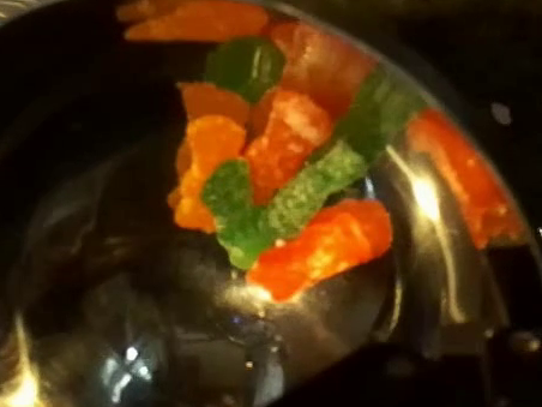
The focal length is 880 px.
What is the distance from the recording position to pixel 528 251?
0.499 feet

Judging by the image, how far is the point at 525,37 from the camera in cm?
34.9

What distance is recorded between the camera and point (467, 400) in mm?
118

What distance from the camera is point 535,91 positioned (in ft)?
1.180

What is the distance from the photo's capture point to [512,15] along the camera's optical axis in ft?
1.132

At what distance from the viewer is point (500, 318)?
0.467ft

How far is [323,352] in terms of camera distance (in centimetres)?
19.7

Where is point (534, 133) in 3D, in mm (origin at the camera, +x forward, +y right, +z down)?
(369, 113, -30)

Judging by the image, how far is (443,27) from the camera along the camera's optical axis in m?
0.352

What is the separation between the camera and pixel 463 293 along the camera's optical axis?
0.559 feet
